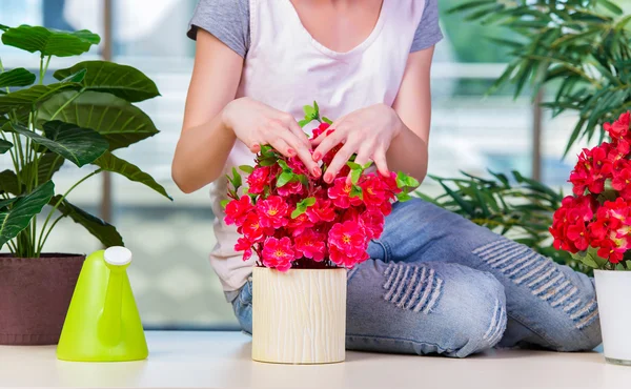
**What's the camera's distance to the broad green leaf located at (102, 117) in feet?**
7.8 feet or so.

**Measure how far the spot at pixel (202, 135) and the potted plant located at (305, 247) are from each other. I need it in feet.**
The distance is about 0.9 feet.

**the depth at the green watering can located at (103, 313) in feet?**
6.4 feet, roughly.

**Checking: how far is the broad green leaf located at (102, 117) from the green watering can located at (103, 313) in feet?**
That's roughly 1.8 feet.

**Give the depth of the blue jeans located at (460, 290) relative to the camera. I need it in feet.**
Looks like 6.8 feet.

